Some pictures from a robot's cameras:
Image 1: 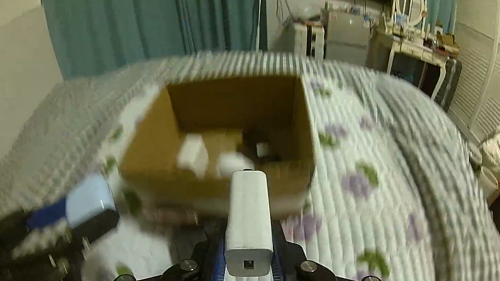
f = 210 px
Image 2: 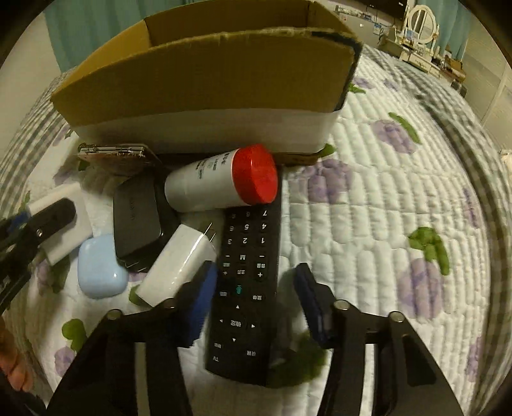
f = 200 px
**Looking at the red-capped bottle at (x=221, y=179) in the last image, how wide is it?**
1.3 in.

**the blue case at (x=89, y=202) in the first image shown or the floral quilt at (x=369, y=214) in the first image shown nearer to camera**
The blue case.

